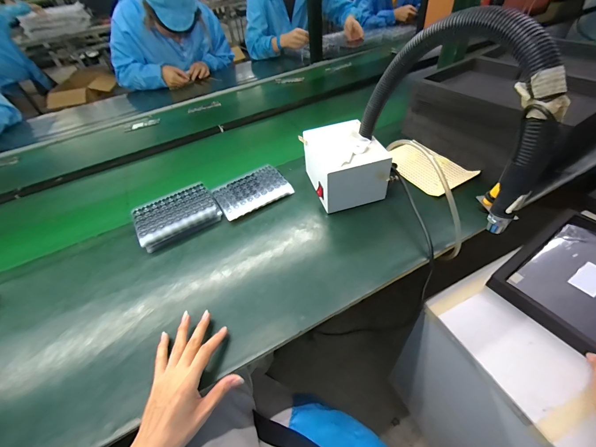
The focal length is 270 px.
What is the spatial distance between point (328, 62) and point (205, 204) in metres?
0.99

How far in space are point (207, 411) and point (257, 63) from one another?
163.1cm

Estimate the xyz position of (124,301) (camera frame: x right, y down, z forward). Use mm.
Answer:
(-296, 133, 456)

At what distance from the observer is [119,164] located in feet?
2.57

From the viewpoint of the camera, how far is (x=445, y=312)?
51.5cm

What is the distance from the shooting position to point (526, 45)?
0.869ft

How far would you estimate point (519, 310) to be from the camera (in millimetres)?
495

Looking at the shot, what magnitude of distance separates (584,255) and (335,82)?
1.07 meters

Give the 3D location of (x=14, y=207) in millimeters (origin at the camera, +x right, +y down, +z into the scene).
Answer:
(-733, -42, 694)

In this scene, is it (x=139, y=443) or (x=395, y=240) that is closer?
(x=139, y=443)

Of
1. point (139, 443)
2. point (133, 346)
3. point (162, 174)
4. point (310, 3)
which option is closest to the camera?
point (139, 443)

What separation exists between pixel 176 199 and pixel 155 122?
0.57 metres

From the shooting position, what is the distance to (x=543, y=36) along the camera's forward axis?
0.26m

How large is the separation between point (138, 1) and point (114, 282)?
136.8cm

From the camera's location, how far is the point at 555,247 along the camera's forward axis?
1.828 feet

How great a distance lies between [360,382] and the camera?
36.70 inches

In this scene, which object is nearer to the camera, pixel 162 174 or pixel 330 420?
pixel 330 420

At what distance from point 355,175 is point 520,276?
1.268ft

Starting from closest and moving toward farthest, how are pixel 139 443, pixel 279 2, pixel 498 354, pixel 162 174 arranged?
pixel 139 443, pixel 498 354, pixel 162 174, pixel 279 2

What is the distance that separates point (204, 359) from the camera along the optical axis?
344 millimetres

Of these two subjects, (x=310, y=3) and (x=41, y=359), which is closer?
(x=41, y=359)

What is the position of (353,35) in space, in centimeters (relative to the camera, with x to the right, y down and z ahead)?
(25.4, -85.3, 121.9)

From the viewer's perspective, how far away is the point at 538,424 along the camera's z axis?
39.0 cm
